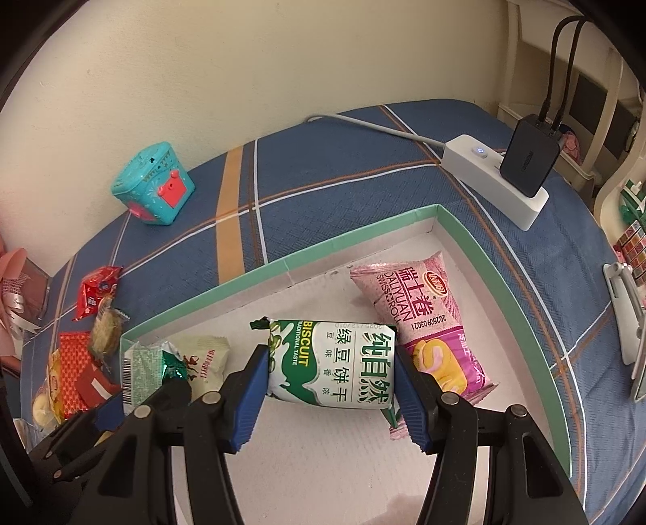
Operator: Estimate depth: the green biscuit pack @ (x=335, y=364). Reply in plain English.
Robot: The green biscuit pack @ (x=335, y=364) sits 107 millimetres from the camera.
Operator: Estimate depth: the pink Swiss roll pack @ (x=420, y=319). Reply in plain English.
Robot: The pink Swiss roll pack @ (x=420, y=319) sits 122 millimetres from the camera.
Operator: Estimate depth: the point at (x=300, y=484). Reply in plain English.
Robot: The point at (x=300, y=484) sits 123 millimetres from the camera.
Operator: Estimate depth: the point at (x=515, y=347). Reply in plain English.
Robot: The point at (x=515, y=347) sits 128 millimetres from the camera.
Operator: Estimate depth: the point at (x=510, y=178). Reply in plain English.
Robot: The point at (x=510, y=178) sits 163 millimetres from the camera.
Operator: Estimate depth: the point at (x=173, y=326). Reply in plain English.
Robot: The point at (x=173, y=326) sits 179 millimetres from the camera.
